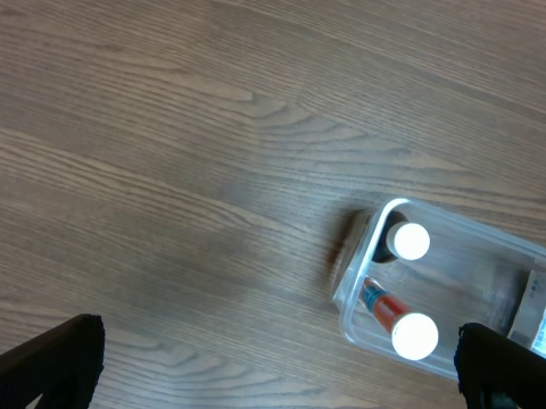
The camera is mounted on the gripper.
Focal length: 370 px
| camera depth of the surface at [297, 249] | 0.402 meters. |
| range to the surface at [422, 275] | 0.411 meters. |
| the surface at [451, 140] distance from lens | 0.415 meters. |
| the surface at [46, 280] camera distance | 0.384 meters. |
| the surface at [331, 74] z distance from camera | 0.407 meters. |
| distance from the surface at [331, 74] to the surface at [297, 249] | 0.196 meters. |
| sensor-to-surface at [288, 38] distance | 0.404 meters. |
